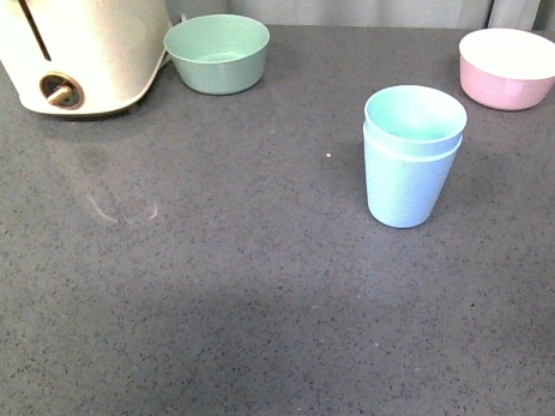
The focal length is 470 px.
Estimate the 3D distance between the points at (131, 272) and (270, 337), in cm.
13.3
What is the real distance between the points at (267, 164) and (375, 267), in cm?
16.5
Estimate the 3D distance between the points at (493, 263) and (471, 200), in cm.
7.6
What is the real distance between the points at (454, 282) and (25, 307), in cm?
33.9
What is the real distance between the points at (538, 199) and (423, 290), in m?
0.169
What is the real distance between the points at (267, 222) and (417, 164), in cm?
14.5
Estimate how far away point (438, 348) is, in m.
0.346
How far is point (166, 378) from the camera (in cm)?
32.5
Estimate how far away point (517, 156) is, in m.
0.491
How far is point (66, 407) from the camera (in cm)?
31.2
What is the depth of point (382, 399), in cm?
31.7
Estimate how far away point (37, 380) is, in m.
0.321
